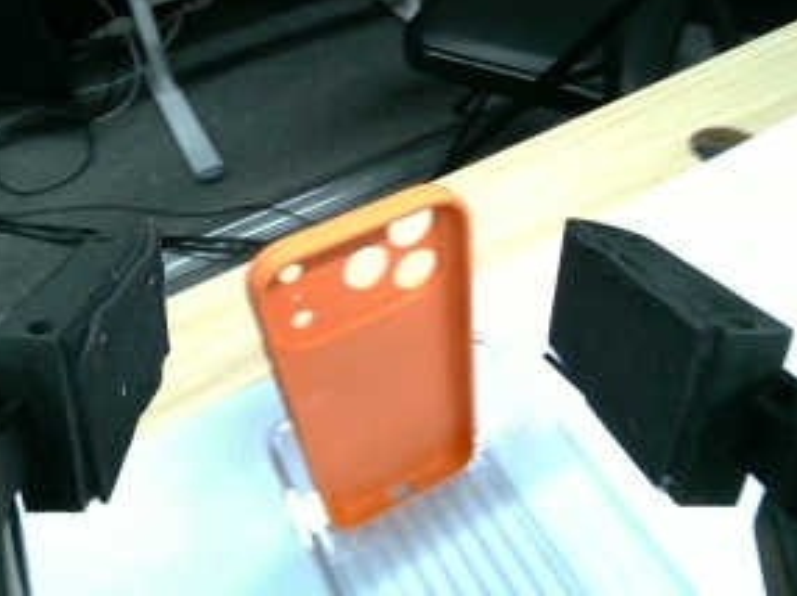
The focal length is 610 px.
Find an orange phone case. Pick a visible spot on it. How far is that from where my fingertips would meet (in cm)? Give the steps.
Where the fingertips would meet: pixel (376, 272), depth ≈ 11.2 cm
Orange phone case: pixel (360, 282), depth ≈ 20.1 cm
Forward = object depth - fingertip depth = 20.1 - 11.2 = 8.9 cm
Right of the fingertips ≈ 0.3 cm
Down from the fingertips ≈ 0.5 cm
Distance = sqrt(forward^2 + right^2 + down^2) = sqrt(8.9^2 + 0.3^2 + 0.5^2) = 8.9 cm
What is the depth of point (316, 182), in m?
1.352
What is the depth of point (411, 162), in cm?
136.9
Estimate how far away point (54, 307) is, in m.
0.076
